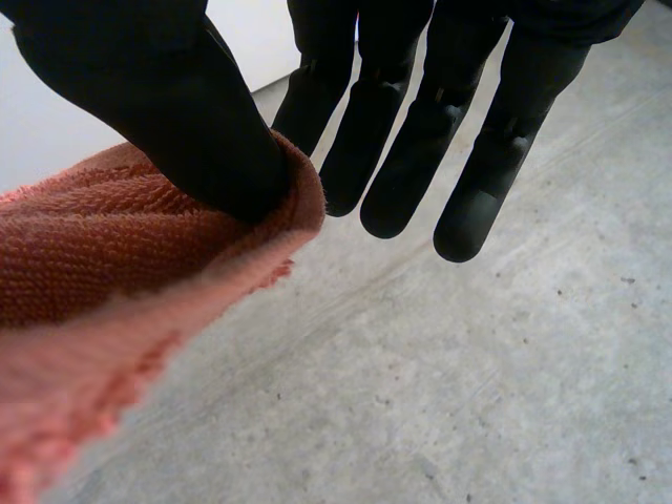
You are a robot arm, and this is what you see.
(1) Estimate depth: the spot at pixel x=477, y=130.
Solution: 37.1in
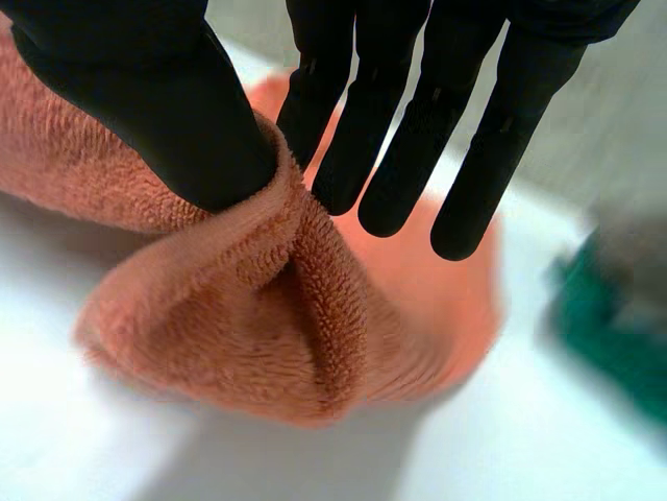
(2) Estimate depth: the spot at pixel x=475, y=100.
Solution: 22.8in
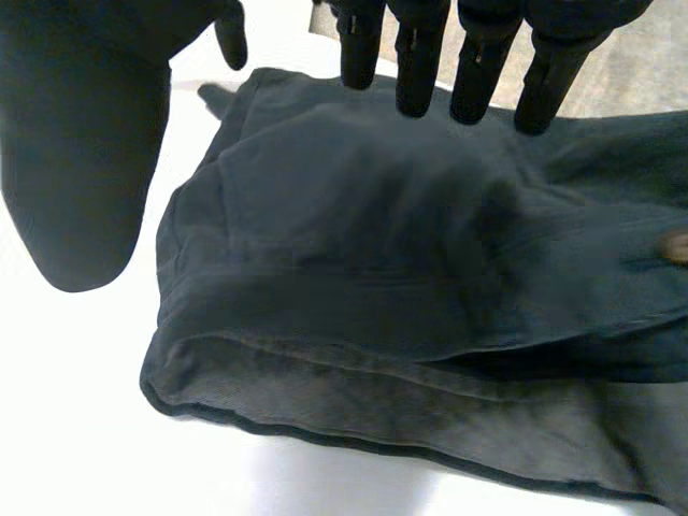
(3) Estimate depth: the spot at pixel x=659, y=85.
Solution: 22.3in
